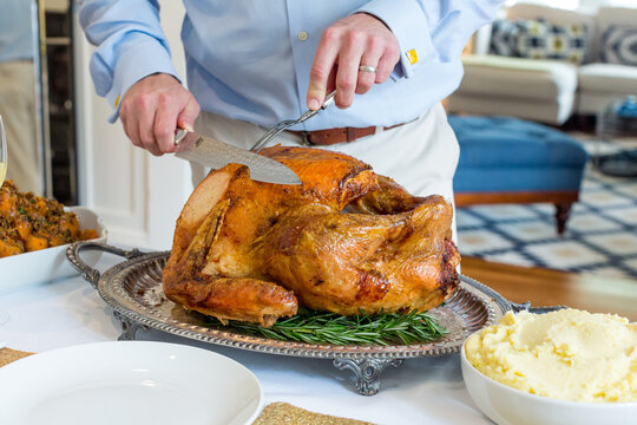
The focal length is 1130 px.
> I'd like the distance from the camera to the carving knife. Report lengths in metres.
1.33m
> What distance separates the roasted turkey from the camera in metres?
1.24m
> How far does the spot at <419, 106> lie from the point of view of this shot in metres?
1.71m
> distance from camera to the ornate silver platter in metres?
1.25m
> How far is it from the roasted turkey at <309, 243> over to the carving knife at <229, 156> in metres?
0.17m
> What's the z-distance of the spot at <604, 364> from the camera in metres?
1.08m
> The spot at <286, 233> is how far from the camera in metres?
1.26m
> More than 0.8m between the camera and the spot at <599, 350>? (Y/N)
Y
